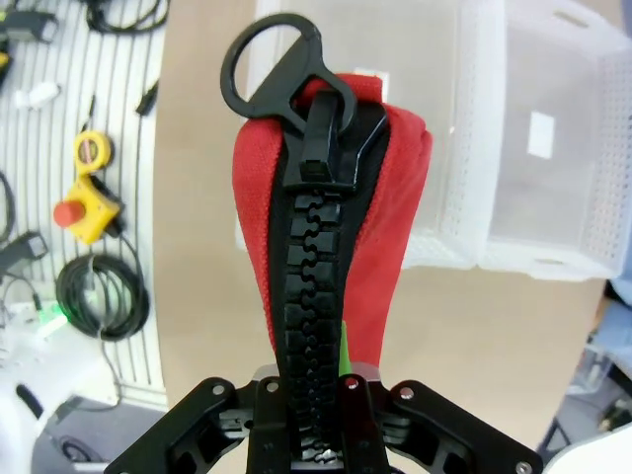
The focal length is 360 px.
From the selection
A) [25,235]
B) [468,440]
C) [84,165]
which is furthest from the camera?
[25,235]

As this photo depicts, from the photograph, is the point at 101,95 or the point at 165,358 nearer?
the point at 165,358

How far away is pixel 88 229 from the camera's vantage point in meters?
0.446

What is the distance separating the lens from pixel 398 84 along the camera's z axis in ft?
1.095

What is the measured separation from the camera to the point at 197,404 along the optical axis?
0.311 feet

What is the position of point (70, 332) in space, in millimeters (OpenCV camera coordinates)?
(-409, 147, 489)

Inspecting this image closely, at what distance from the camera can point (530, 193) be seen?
0.361 metres

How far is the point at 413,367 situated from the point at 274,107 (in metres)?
0.393

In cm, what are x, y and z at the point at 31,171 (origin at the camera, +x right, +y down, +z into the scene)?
(-49.2, -12.5, 47.2)

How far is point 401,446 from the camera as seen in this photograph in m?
0.097

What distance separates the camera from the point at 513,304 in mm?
397

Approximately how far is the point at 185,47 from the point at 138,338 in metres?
0.455

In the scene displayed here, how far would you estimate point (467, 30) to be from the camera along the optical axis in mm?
301

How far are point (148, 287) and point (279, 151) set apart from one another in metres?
0.502

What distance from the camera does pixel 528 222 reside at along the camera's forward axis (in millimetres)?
369

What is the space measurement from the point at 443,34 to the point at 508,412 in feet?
1.681

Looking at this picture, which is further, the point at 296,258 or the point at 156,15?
the point at 156,15
